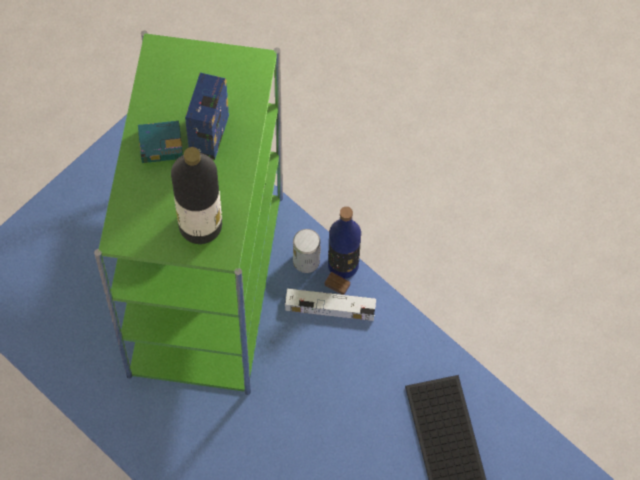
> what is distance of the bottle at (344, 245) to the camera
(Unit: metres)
4.15
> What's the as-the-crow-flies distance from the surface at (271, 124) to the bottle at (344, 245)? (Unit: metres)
0.38
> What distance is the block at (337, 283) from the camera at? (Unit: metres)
4.30
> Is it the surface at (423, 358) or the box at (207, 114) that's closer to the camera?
box at (207, 114)
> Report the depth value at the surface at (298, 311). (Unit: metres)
4.28
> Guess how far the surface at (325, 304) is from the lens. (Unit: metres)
4.25
